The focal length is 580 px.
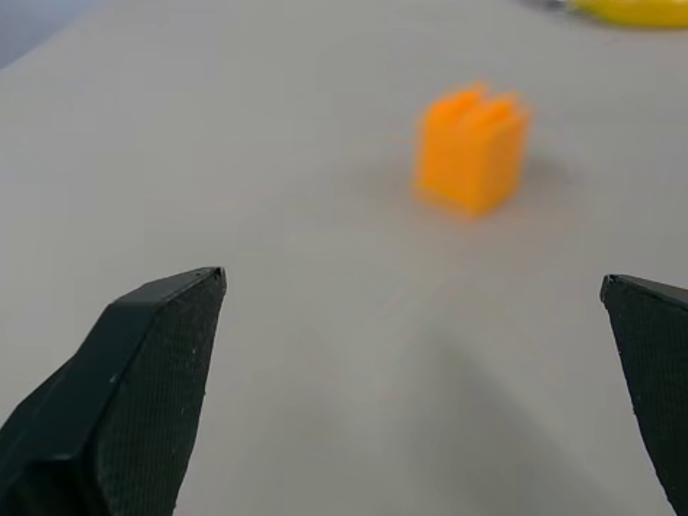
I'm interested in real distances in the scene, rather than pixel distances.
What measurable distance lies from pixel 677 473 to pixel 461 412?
6.5 cm

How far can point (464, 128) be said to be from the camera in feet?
0.703

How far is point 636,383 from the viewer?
3.49 inches

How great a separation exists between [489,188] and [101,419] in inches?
7.36

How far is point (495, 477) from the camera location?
11.6 centimetres

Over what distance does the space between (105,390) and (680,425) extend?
0.243 ft

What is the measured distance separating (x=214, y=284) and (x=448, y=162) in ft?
0.479

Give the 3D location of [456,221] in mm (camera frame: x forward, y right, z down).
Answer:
(214, 42, -14)

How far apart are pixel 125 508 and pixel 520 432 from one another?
9.1cm

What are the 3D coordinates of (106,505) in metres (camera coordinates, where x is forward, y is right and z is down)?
(0.062, -0.025, 0.026)

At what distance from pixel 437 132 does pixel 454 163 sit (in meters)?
0.014

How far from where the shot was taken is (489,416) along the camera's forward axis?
136 millimetres

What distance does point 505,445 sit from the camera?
4.96 inches

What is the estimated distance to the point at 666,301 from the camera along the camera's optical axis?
7.9cm

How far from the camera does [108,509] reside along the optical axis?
6.2 centimetres

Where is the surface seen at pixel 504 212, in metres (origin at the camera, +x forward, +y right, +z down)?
(0.218, 0.062, -0.017)

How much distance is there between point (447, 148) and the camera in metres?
0.223

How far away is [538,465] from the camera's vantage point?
0.382 ft
